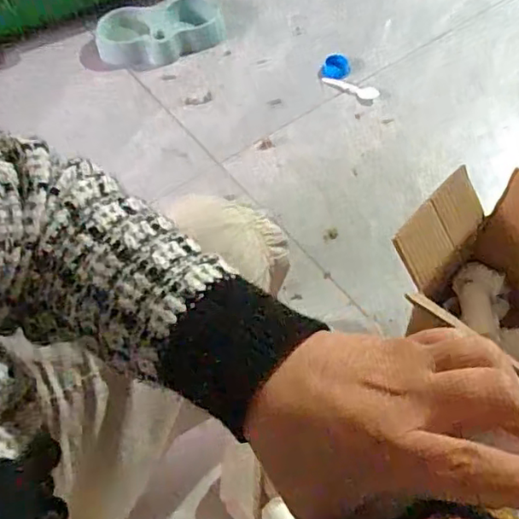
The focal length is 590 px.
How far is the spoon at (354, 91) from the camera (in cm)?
128.2
